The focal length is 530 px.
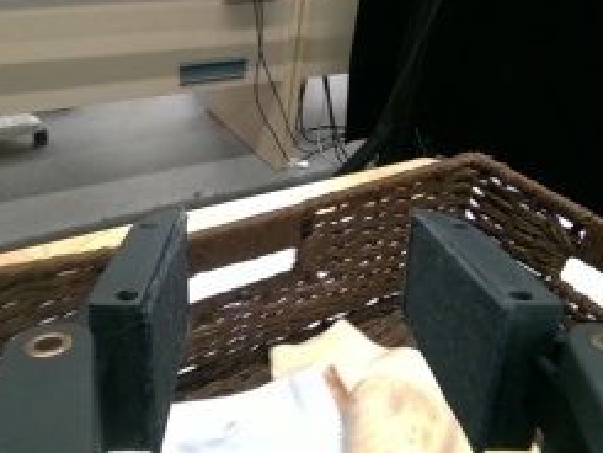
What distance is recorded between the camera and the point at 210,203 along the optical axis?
1604mm

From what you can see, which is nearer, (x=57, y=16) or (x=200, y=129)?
(x=57, y=16)

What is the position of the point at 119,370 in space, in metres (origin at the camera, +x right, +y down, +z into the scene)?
(-0.026, 0.020, 0.072)

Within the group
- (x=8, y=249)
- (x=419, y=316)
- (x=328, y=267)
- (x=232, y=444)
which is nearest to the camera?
(x=419, y=316)

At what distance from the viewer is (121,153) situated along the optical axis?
5.864 ft

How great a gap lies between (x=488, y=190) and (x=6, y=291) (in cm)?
31.0

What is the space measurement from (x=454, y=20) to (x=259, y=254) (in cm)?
130.0

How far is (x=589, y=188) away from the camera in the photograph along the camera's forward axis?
1.359m

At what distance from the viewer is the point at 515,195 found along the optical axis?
0.369m

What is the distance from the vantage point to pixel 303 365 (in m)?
0.341

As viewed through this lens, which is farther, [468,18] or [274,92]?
[274,92]

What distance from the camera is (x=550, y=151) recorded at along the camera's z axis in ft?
4.678

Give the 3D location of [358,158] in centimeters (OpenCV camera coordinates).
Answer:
(15.7, -19.5, 156.3)

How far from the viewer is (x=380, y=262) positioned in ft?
1.240

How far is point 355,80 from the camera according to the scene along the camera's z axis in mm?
1593

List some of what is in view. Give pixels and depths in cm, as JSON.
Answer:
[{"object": "tan sock", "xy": [417, 432], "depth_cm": 29.0}, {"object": "white sock", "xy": [249, 444], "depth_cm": 26.2}]

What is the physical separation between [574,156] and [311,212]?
1249 millimetres

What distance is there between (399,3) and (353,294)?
127.5 centimetres
